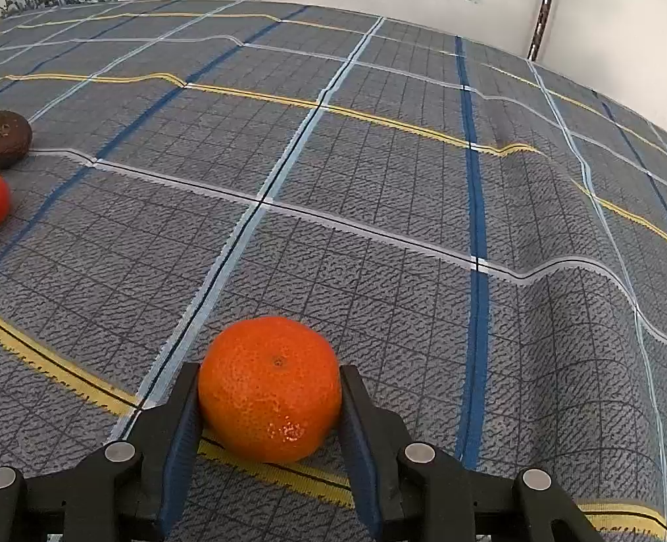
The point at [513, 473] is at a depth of 11.5 cm.
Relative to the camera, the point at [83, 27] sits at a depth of 40.1 cm.
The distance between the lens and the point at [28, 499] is 5.4 cm.
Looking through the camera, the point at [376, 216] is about 19.1 cm away.
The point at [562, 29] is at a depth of 49.4 cm.
